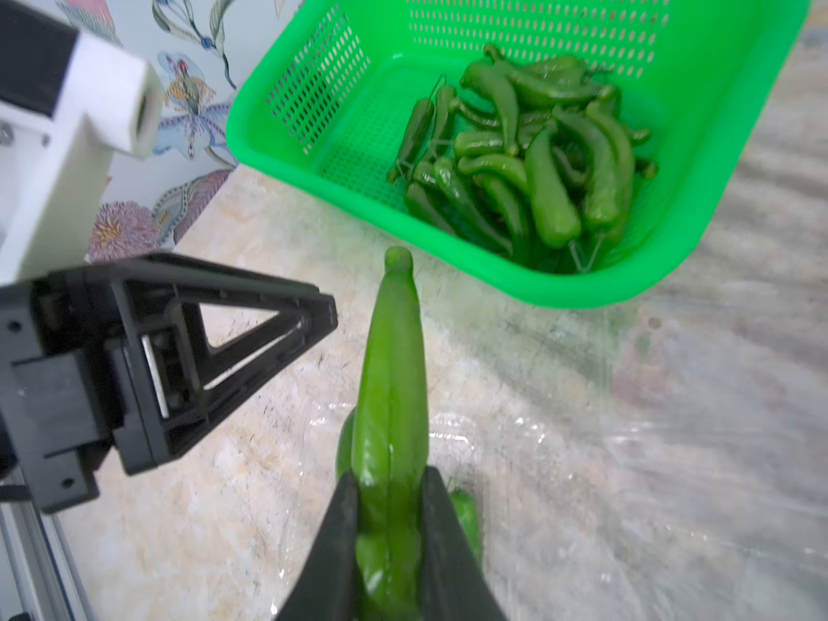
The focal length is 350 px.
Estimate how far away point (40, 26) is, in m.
0.105
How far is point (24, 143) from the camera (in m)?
0.112
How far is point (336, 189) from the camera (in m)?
0.254
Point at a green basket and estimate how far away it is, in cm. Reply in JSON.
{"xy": [572, 293], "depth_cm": 17.8}
